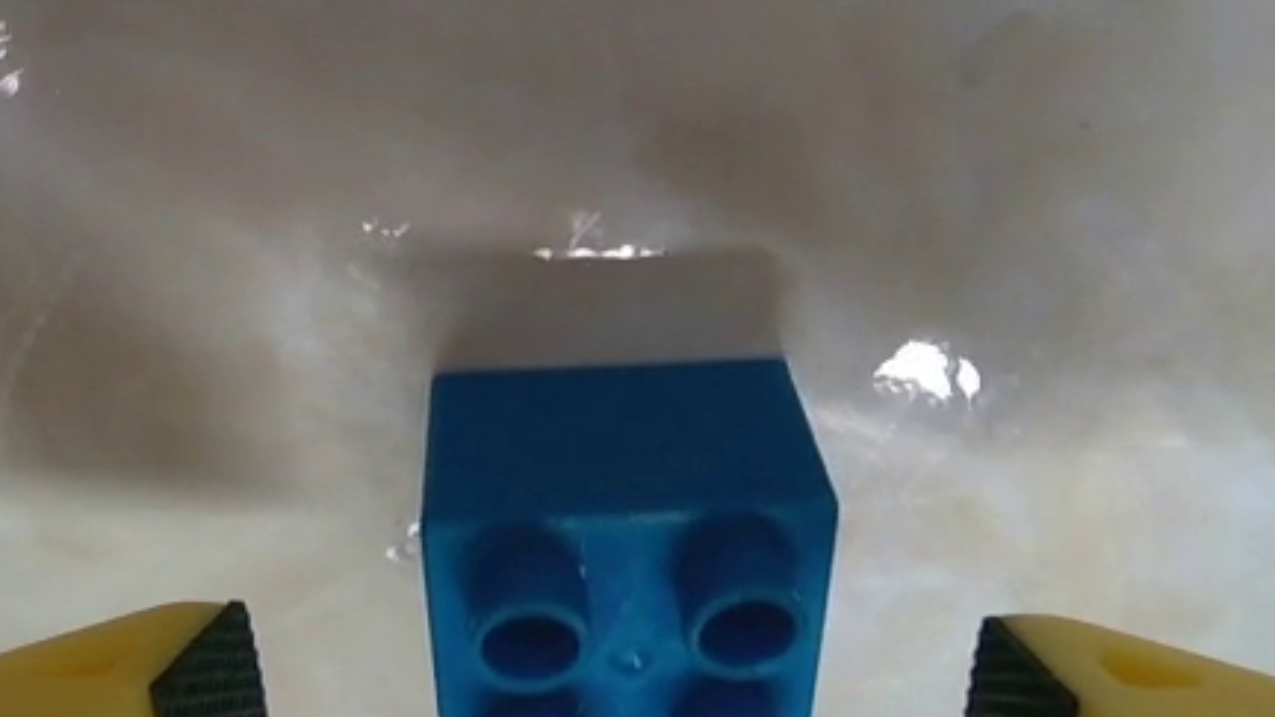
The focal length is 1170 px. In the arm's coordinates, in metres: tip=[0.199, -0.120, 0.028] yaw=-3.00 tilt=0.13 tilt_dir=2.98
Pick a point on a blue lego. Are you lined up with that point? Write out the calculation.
Blue lego: pixel (630, 520)
Going straight down, the gripper lands at: (616, 666)
Gap right in the image ≈ 0.001 m
Gap up in the image ≈ 0.015 m
Image right, in the arm's axes = (cos(yaw), sin(yaw)) = (cos(-3.00), sin(-3.00)) = (-0.990, -0.141)
Image up, in the arm's axes = (-sin(yaw), cos(yaw)) = (0.141, -0.990)
Move = gap right × image right + gap up × image up = 0.001 × (-0.990, -0.141) + 0.015 × (0.141, -0.990) = (0.001, -0.015) m
Target = tip + move = (0.199, -0.120) + (0.001, -0.015) = (0.200, -0.135) m
Distance to move = √(0.001² + (-0.015)²) = 0.015 m
Lined up (within 0.02 m)? 0.015 < 0.02, so yes
